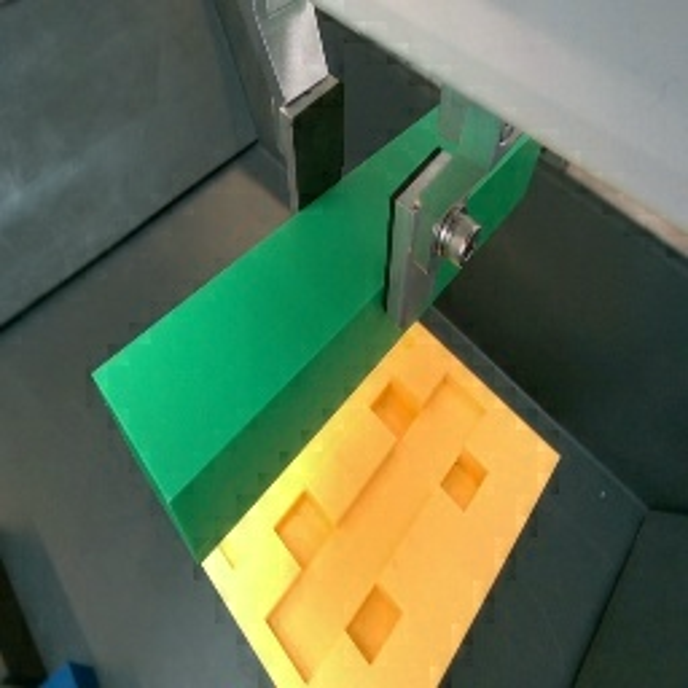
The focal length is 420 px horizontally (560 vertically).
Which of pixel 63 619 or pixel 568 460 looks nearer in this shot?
pixel 63 619

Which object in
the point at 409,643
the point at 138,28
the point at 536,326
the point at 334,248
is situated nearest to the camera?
the point at 334,248

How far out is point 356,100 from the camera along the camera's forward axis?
428 millimetres

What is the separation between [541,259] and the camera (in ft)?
1.119

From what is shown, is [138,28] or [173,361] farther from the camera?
[138,28]

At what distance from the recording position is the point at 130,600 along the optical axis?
0.324 meters

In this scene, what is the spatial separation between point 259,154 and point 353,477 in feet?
1.232

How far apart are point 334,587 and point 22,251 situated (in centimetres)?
40.9

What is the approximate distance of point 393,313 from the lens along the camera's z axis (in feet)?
0.480

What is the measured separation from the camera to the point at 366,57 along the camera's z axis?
0.399 metres

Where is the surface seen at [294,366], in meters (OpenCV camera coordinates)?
(-0.013, 0.005, 0.126)

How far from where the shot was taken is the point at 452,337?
17.17 inches

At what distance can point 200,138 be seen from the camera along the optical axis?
523mm

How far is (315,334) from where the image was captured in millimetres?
132

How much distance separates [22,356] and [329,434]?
12.79 inches

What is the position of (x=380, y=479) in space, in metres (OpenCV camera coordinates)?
(0.034, 0.079, 0.324)

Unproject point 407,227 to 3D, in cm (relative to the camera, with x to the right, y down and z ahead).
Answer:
(2.1, -2.6, 12.3)

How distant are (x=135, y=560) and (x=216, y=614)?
76 mm

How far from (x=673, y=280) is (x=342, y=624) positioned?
0.922 ft

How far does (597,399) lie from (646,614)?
0.406 feet

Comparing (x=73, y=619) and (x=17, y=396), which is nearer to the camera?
(x=73, y=619)

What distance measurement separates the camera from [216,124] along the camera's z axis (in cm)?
53.2

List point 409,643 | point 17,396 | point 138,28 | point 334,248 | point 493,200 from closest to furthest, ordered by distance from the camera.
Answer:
point 334,248
point 493,200
point 409,643
point 17,396
point 138,28
